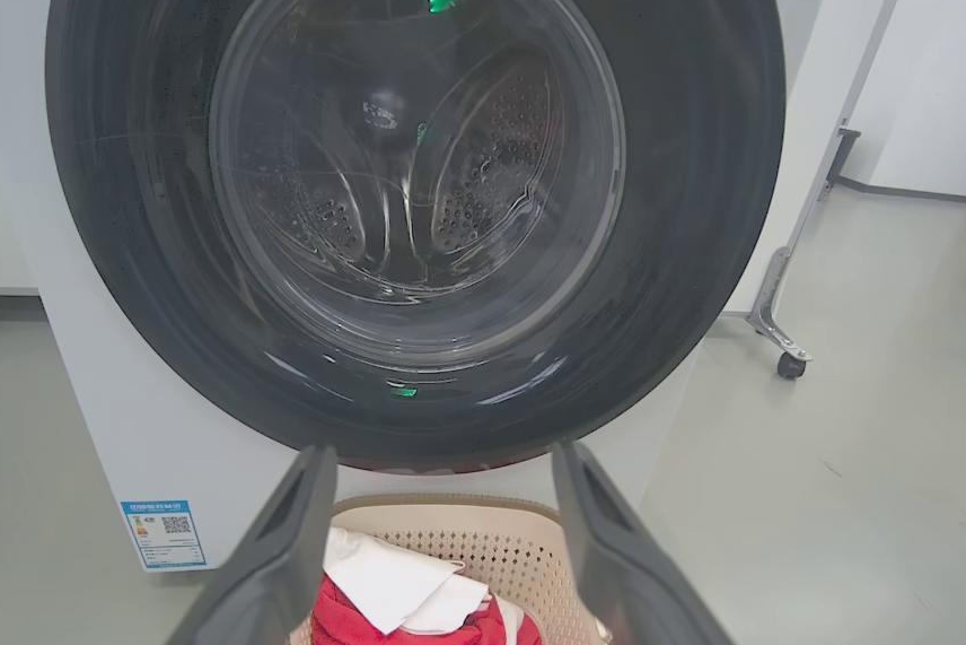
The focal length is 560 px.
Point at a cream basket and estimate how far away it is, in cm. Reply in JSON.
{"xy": [488, 532], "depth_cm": 57.5}
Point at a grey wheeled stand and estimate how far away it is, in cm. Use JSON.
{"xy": [793, 359], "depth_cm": 110.4}
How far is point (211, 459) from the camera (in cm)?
52.4
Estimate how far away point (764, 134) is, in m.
0.328
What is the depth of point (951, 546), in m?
0.745
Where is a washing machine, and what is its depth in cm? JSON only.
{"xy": [387, 182], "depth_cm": 44.9}
